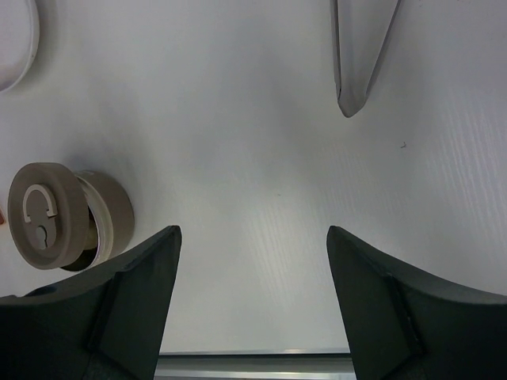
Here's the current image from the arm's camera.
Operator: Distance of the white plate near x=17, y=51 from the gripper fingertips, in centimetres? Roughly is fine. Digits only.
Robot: 41
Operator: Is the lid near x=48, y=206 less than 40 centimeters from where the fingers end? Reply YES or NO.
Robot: YES
